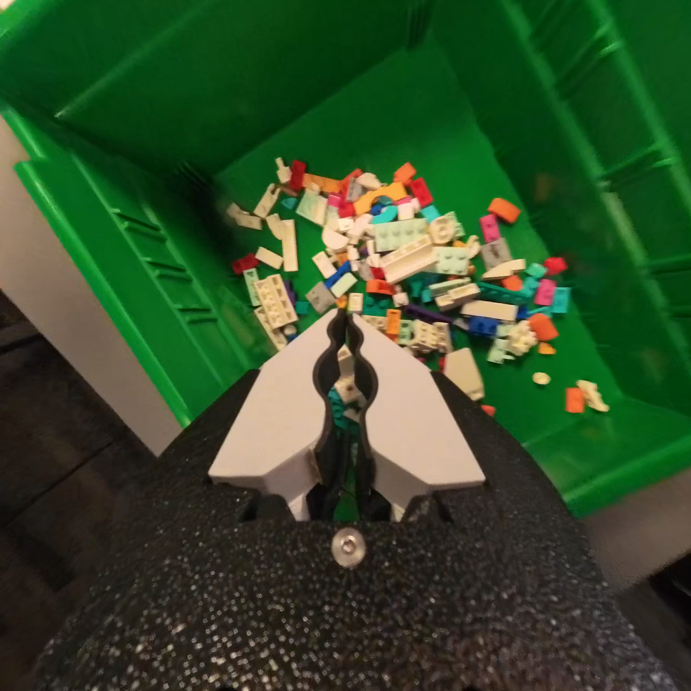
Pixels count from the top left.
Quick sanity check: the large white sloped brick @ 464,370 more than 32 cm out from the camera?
nope
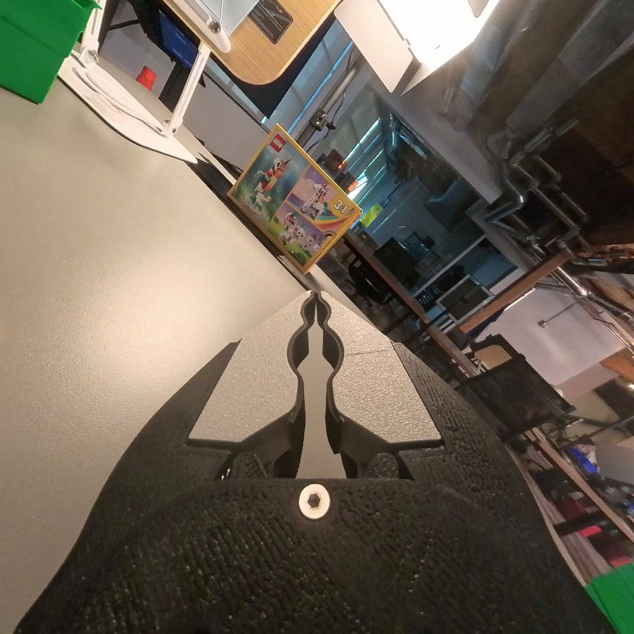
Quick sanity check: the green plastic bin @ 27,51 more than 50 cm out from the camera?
nope
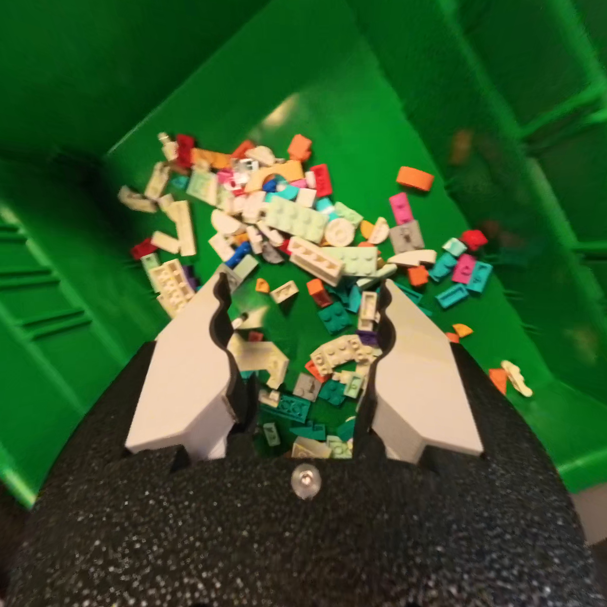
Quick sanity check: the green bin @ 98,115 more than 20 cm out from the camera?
nope
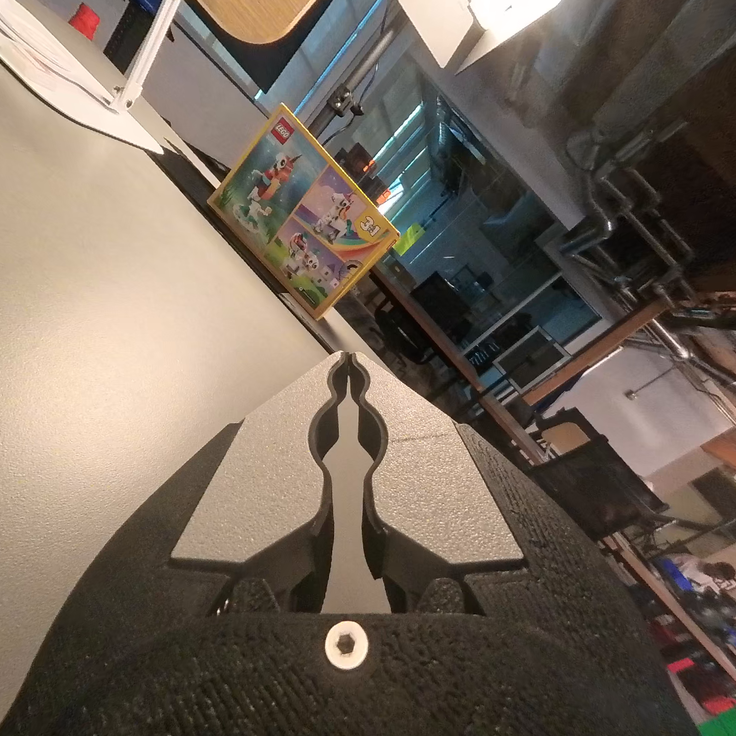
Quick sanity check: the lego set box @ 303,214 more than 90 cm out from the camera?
nope
